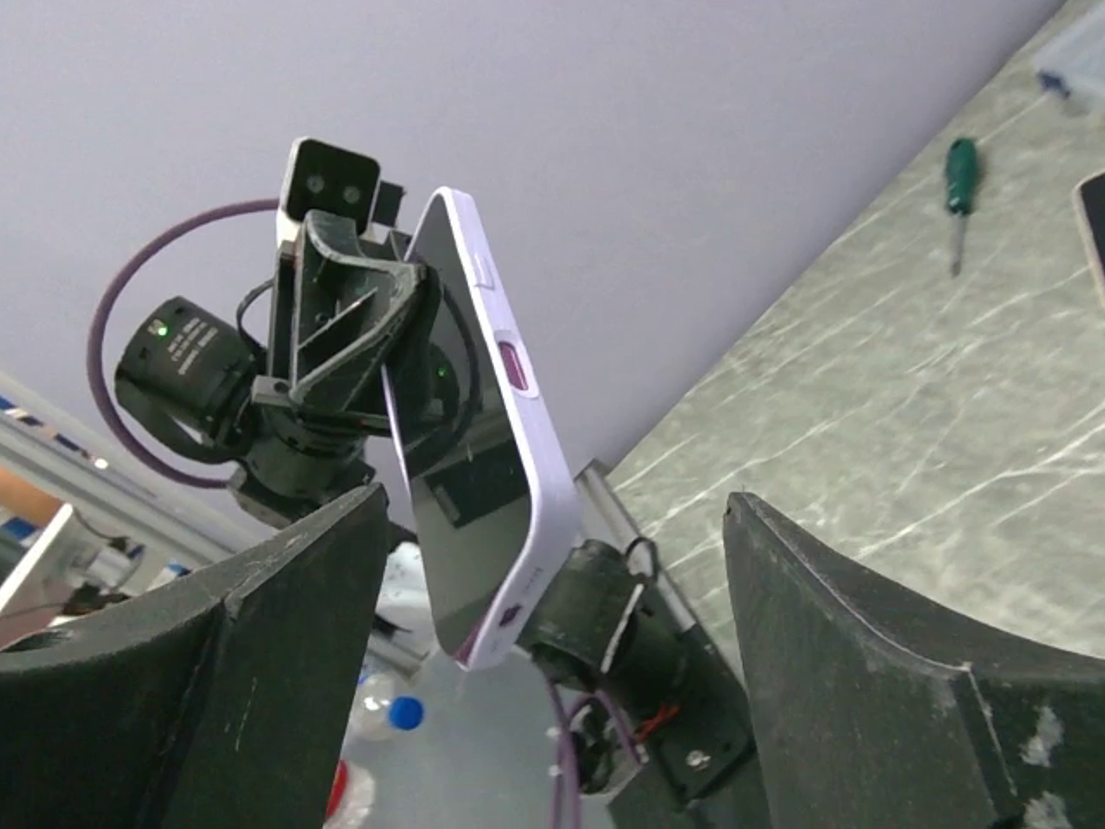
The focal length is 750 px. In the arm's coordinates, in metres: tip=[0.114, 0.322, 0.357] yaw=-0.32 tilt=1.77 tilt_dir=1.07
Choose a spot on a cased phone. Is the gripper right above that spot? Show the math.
Cased phone: pixel (484, 434)
Spot straight below the gripper: below the image
Offset right in the image ≈ -0.026 m
Offset up in the image ≈ 0.047 m
Image right, in the arm's axes = (cos(yaw), sin(yaw)) = (cos(-0.32), sin(-0.32)) = (0.949, -0.315)
Image up, in the arm's axes = (-sin(yaw), cos(yaw)) = (0.315, 0.949)
Move = offset right × image right + offset up × image up = -0.026 × (0.949, -0.315) + 0.047 × (0.315, 0.949) = (-0.010, 0.053) m
New position = tip + move = (0.114, 0.322) + (-0.010, 0.053) = (0.104, 0.375) m
Length of the move = √((-0.010)² + 0.053²) = 0.054 m
Lined up (within 0.02 m)? 0.054 ≥ 0.02, so no
